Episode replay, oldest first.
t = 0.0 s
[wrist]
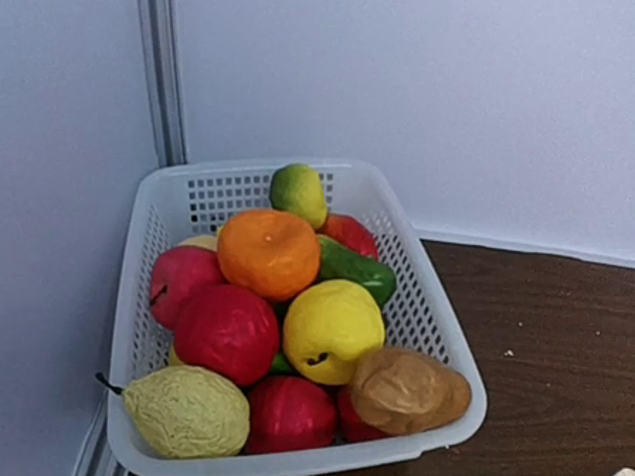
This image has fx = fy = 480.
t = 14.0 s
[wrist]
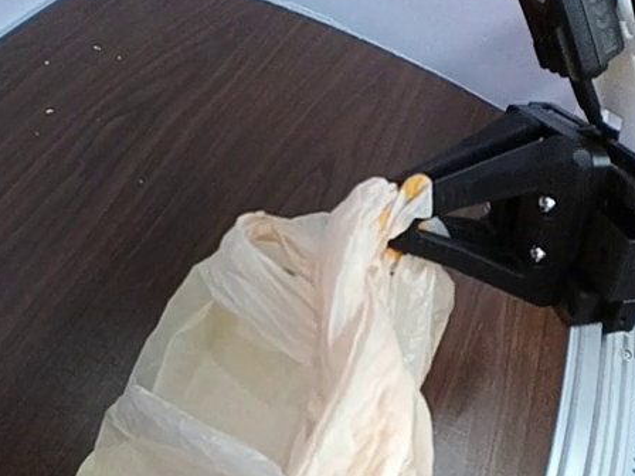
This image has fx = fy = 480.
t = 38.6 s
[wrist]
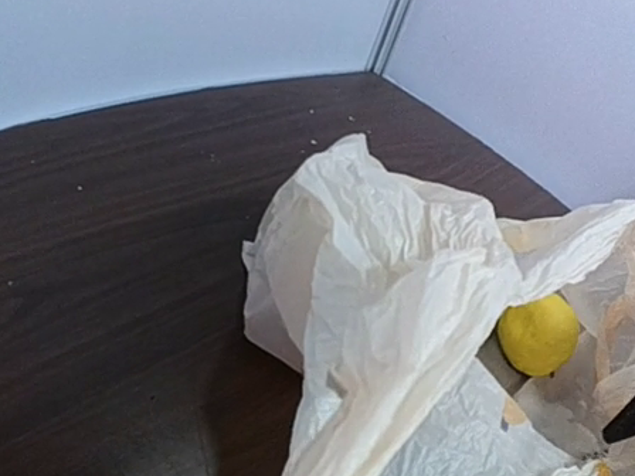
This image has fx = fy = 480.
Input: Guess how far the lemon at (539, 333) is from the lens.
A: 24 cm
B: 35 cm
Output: B
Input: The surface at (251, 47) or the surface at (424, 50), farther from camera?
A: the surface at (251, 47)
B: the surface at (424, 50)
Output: B
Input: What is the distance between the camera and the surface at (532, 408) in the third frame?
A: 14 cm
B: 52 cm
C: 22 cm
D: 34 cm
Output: D
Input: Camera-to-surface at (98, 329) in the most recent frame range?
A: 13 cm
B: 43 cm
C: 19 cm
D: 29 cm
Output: D
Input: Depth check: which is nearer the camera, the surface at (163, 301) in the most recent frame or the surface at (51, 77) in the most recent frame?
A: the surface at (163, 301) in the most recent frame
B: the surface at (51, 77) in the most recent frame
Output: A
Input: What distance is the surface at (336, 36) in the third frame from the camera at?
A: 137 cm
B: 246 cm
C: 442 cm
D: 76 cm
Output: D
